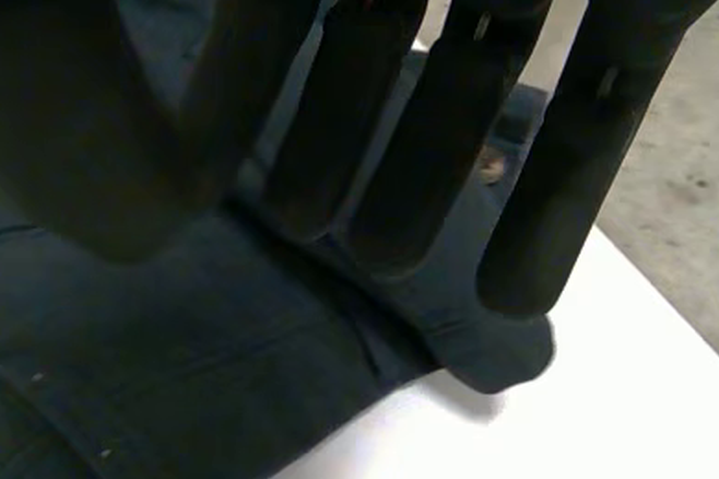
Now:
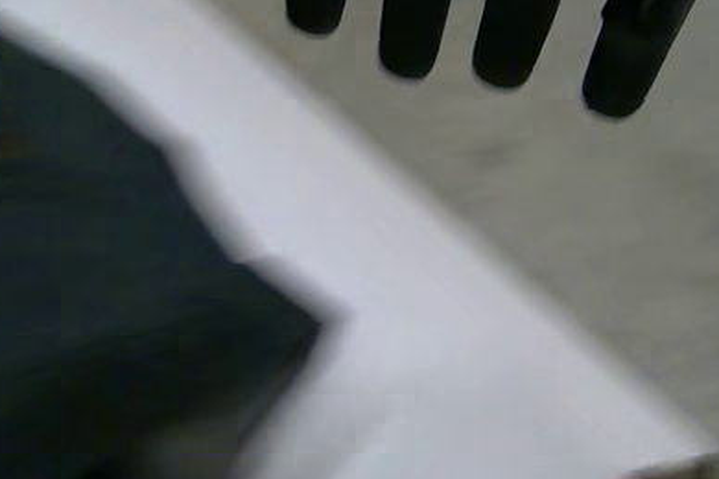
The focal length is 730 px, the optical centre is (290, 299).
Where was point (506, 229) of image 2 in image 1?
[693, 278]
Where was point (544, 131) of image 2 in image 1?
out of view
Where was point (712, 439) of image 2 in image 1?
out of view
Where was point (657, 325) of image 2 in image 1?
out of view
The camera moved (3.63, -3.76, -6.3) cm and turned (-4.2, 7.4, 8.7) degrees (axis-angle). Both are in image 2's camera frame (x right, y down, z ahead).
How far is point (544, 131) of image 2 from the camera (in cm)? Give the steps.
Same point in image 1: out of view, so can't triangulate
Depth ≈ 61.9 cm
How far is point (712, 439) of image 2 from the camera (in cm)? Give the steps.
Same point in image 1: out of view, so can't triangulate
Depth ≈ 63.5 cm
